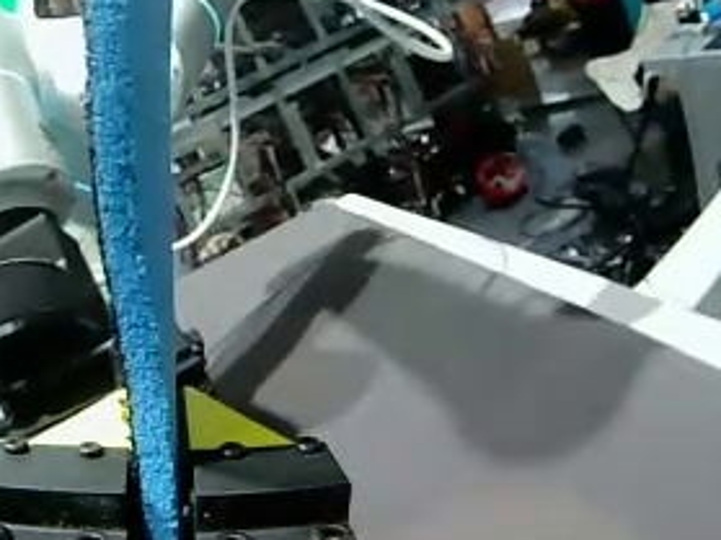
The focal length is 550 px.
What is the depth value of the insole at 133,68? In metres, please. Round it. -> Estimated at 0.06 metres.
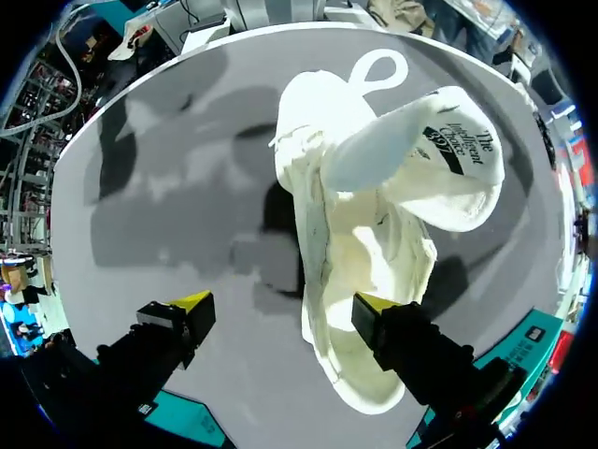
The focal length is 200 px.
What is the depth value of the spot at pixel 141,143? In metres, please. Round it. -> Estimated at 0.22 metres.
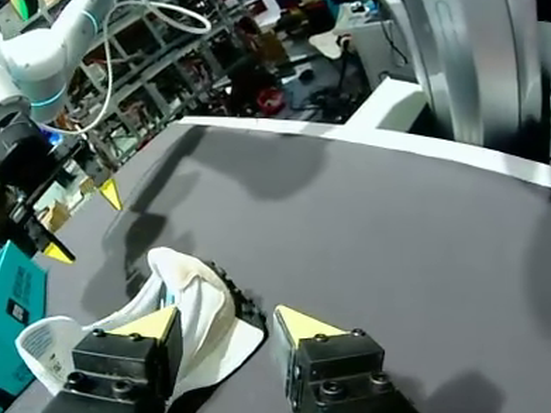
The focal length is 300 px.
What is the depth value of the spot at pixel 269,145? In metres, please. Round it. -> Estimated at 0.52 metres.
